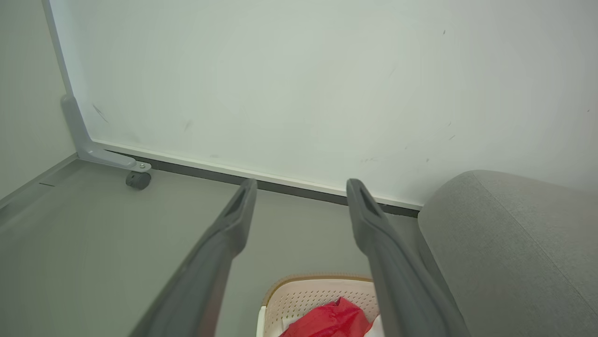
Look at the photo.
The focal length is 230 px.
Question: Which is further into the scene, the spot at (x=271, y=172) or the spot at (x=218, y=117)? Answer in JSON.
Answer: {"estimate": "spot at (x=271, y=172)"}

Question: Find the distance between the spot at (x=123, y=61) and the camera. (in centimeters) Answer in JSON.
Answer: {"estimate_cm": 56.3}

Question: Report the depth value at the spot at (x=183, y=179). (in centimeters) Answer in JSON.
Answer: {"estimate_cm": 74.5}

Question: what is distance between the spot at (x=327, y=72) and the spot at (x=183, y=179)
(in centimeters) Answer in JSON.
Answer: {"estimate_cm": 56.0}

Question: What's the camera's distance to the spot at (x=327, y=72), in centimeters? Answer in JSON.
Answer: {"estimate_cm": 58.8}

